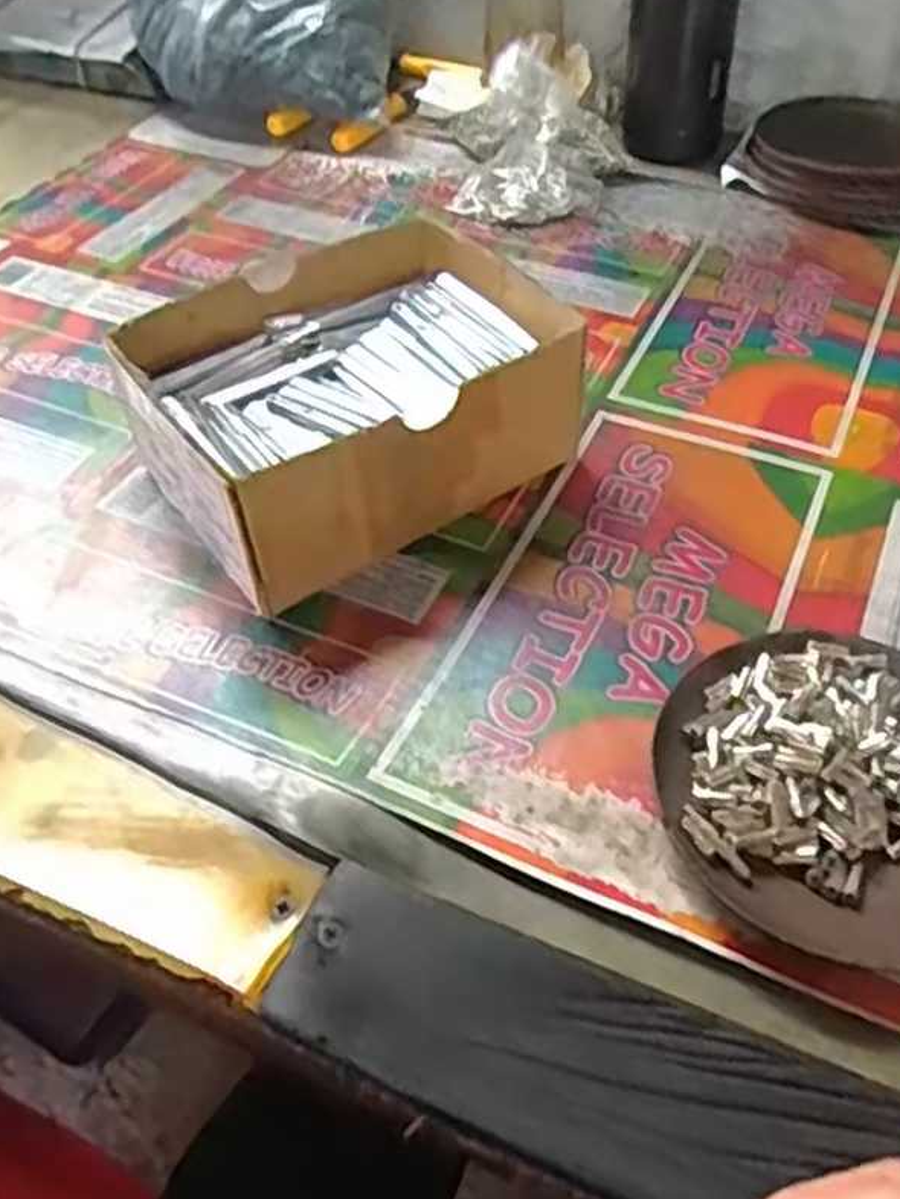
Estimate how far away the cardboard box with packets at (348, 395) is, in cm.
43.5
